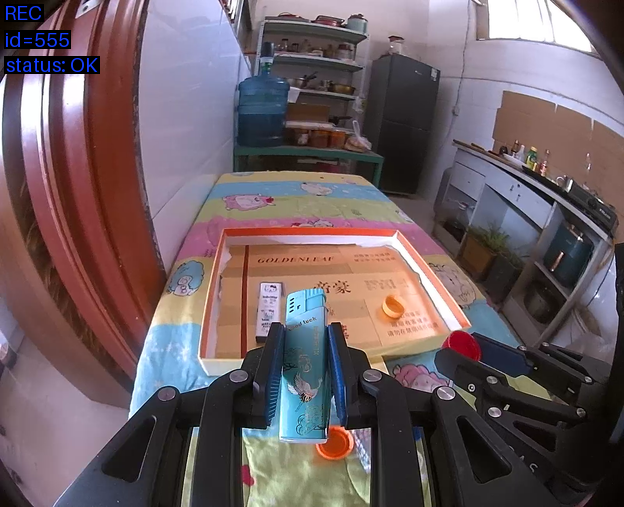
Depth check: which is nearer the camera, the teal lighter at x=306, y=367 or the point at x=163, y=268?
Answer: The teal lighter at x=306, y=367
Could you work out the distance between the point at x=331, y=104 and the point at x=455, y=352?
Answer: About 257.7 centimetres
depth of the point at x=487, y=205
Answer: About 118.4 centimetres
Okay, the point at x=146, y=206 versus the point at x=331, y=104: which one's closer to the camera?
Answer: The point at x=146, y=206
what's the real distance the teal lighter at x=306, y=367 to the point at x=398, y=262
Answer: About 31.2 centimetres
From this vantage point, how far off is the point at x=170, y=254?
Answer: About 35.2 centimetres
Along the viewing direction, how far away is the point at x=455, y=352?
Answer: About 12.6 centimetres
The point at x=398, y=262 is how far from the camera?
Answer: About 37.7 centimetres
